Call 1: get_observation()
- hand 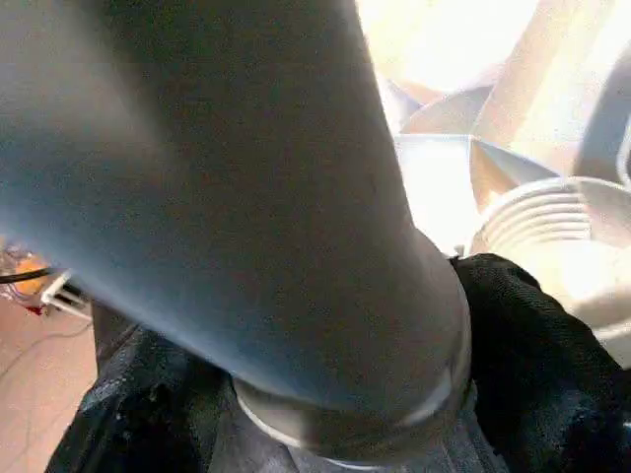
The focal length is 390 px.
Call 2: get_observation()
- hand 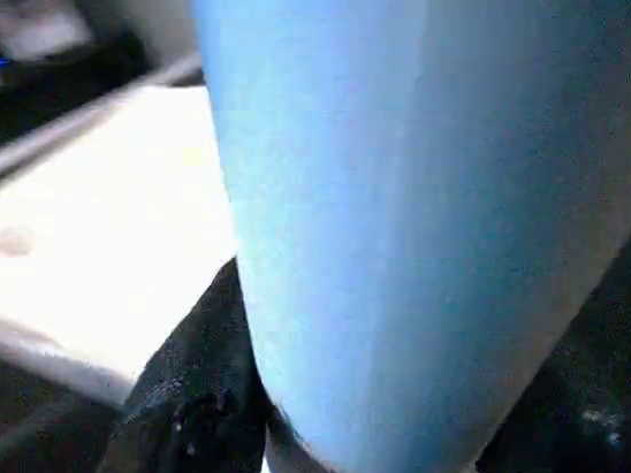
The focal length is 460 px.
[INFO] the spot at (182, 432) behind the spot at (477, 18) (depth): 2.8 cm
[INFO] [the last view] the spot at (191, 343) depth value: 7.2 cm
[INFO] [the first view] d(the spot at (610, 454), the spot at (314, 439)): 4.8 cm
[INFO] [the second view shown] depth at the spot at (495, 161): 3.8 cm
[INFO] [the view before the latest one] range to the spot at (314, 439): 7.6 cm
